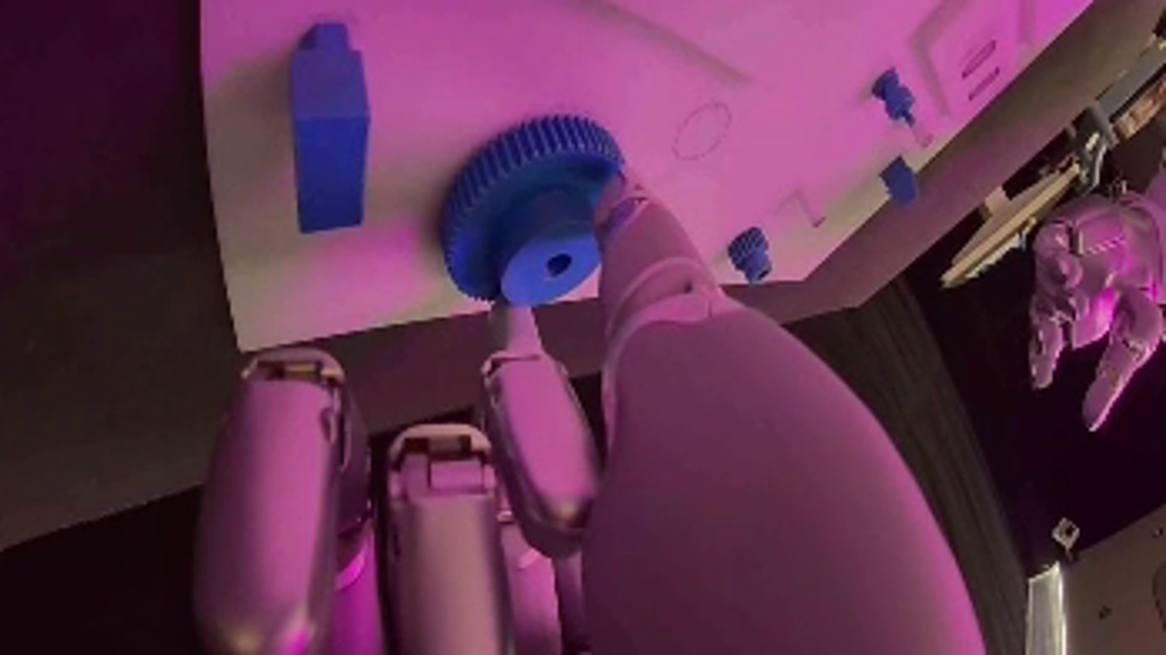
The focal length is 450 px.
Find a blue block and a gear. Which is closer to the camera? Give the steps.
Blue block: pixel (332, 125), depth ≈ 5.7 cm
Gear: pixel (536, 208), depth ≈ 11.7 cm
Compare the depths: 5.7 < 11.7
Closer: blue block
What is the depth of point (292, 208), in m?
0.09
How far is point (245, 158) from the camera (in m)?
0.07
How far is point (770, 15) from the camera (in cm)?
11.3
